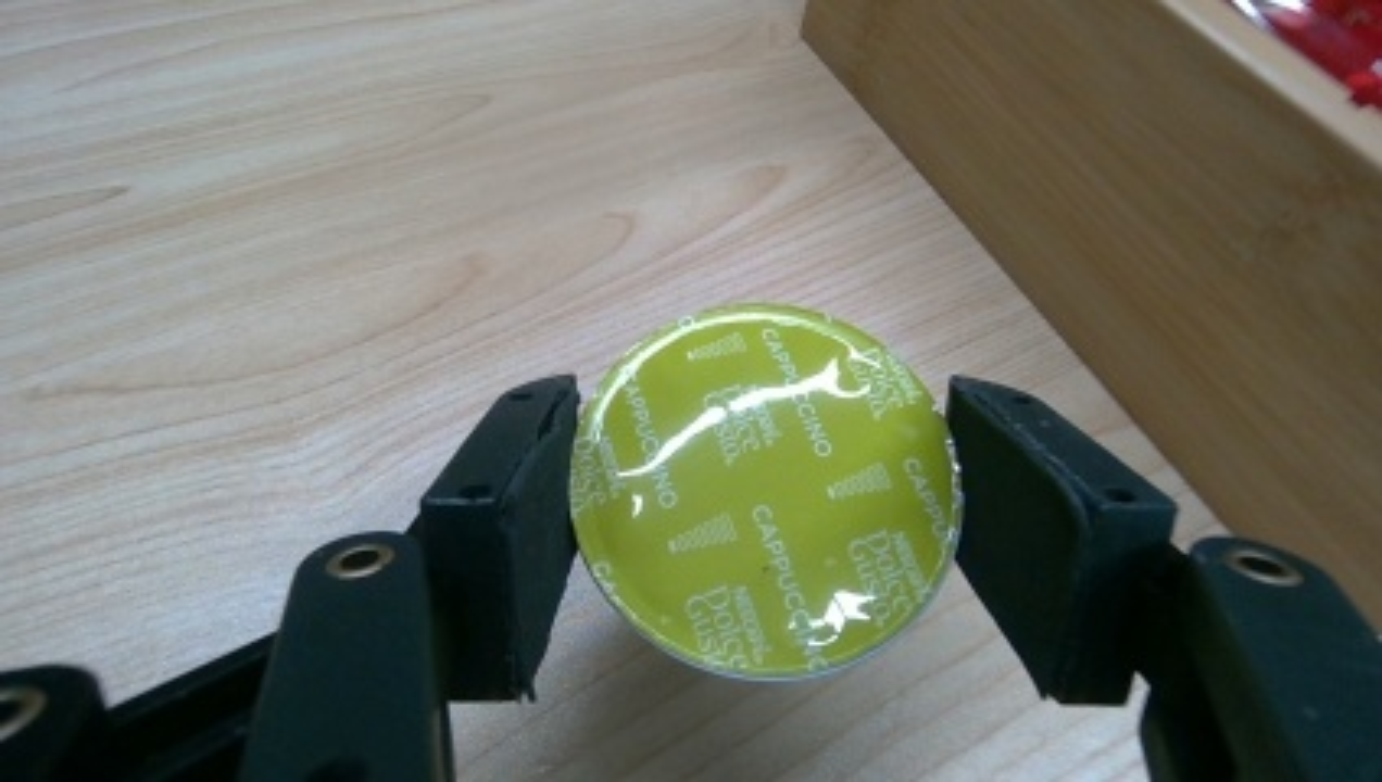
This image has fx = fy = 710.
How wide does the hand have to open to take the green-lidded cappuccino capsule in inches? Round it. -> about 2 inches
